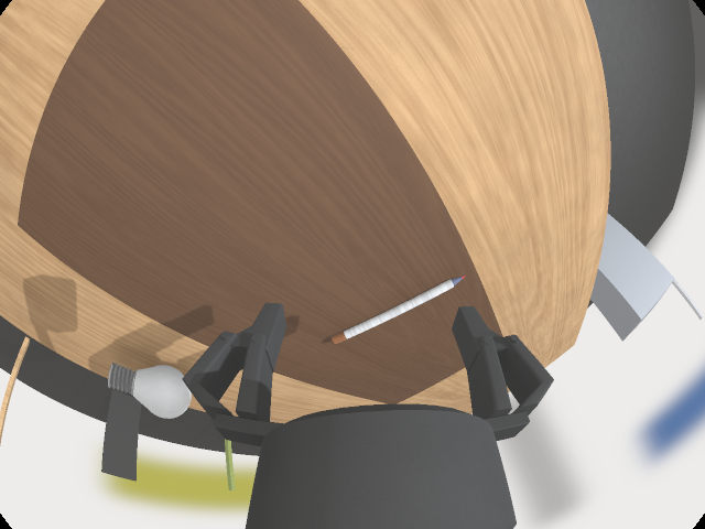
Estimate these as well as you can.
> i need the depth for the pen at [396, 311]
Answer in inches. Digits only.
8.4
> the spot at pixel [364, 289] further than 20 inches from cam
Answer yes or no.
no
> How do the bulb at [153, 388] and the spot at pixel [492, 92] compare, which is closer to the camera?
spot at pixel [492, 92]
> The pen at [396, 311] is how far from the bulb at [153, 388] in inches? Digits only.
8.7
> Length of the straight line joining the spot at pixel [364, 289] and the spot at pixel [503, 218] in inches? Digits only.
4.8
